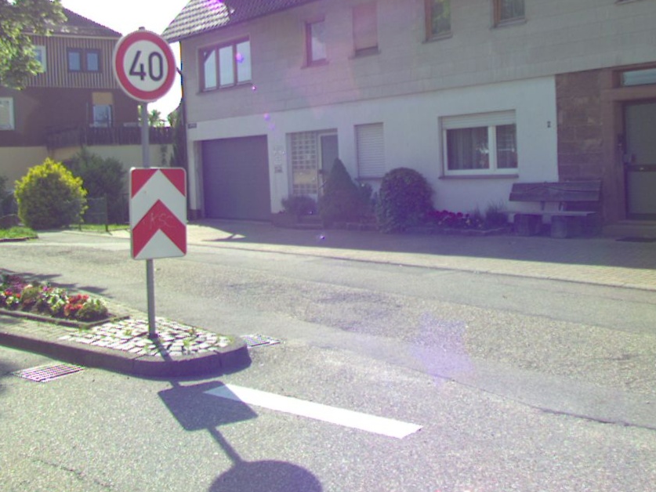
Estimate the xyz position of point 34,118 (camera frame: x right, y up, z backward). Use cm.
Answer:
(-1715, 720, -4432)

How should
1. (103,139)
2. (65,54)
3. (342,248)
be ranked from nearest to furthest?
(342,248) → (103,139) → (65,54)

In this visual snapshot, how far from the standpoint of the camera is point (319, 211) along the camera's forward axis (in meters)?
18.7

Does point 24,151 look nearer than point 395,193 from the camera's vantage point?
No

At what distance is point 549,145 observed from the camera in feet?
48.3

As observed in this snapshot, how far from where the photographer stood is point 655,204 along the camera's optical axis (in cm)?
1429

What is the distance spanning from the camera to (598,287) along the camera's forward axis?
9.35 m

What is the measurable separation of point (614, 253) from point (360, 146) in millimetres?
7771

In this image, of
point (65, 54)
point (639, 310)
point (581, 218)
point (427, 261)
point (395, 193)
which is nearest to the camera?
point (639, 310)

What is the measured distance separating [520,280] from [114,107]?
1623 inches

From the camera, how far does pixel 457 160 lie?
1710 cm

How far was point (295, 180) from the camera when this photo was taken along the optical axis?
20.5 m

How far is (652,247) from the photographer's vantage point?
486 inches

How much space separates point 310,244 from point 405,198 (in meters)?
2.20

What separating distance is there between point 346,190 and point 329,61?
10.5ft

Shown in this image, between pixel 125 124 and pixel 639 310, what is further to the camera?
pixel 125 124

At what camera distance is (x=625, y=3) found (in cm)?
1334

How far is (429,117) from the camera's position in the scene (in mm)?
16794

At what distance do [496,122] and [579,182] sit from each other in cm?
218

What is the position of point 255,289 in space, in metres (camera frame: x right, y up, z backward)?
(-0.98, -0.56, -10.59)

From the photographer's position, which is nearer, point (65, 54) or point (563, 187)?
point (563, 187)

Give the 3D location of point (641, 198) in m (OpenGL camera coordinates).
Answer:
(5.45, 0.82, -13.93)

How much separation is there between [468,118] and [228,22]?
27.6 feet
